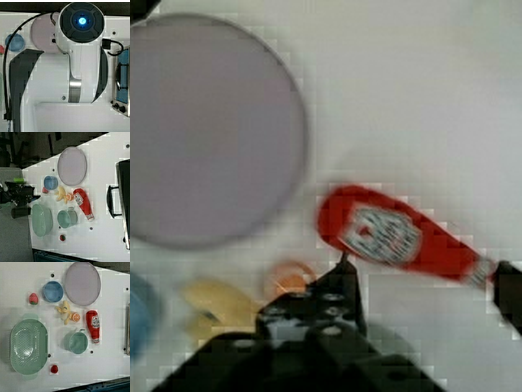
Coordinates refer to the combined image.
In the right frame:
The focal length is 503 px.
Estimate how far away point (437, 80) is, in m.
0.546
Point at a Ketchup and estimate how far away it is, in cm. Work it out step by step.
Position in the image: (392, 237)
Endpoints: (396, 266), (417, 209)
Apparent size = sqrt((417 - 396)**2 + (266 - 209)**2) = 61 px
Physical size ~ 6.2 cm
Depth = focal length * physical size / apparent size = 503 * 6.2 / 61 = 51.1 cm
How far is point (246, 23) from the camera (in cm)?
54.1
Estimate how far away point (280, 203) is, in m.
0.537
